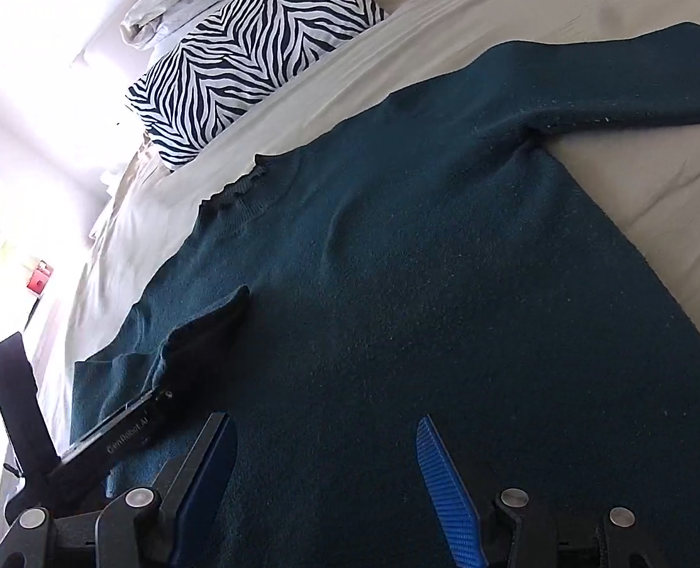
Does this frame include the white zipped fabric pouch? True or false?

False.

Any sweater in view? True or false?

True.

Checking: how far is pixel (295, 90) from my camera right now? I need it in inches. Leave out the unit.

25.0

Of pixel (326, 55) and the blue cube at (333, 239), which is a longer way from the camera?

No blue cube in this image.

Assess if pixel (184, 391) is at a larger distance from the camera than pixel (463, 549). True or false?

True.

